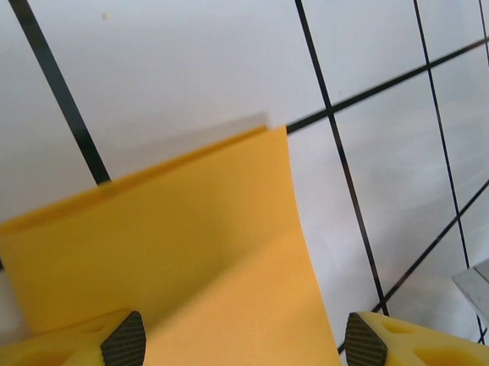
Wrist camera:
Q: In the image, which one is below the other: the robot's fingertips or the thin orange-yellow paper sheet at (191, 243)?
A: In the image, the robot's fingertips are below the thin orange-yellow paper sheet at (191, 243).
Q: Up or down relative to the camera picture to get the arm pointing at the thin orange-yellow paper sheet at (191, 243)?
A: Move the hand up.
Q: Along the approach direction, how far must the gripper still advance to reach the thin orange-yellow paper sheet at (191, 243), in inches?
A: Around 0.8 inches to go.
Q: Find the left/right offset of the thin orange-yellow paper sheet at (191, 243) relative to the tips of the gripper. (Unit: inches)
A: Should be 0.7 inches left.
